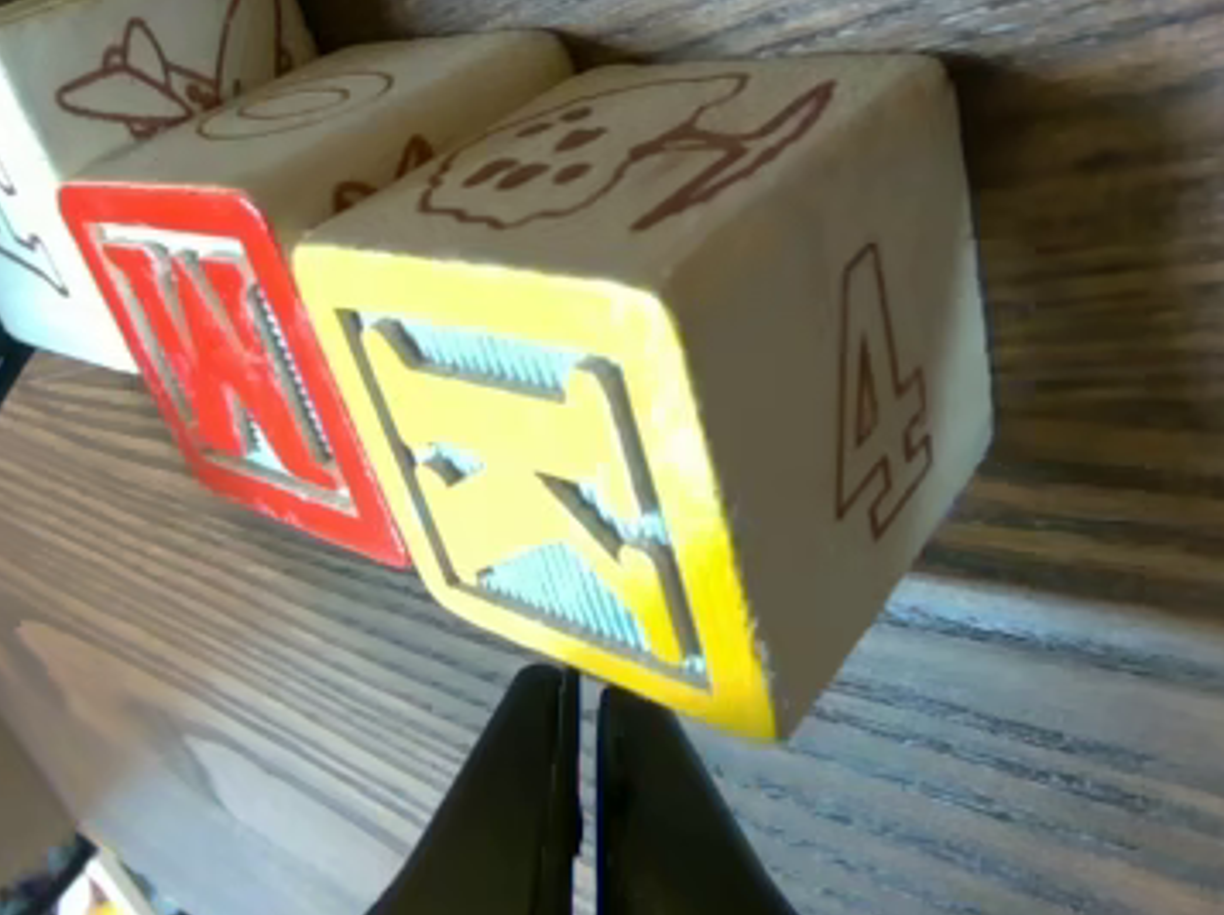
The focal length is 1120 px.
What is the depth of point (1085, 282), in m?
0.068
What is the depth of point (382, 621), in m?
0.169
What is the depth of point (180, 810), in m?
0.367
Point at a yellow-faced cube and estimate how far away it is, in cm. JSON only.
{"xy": [646, 313], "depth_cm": 4.9}
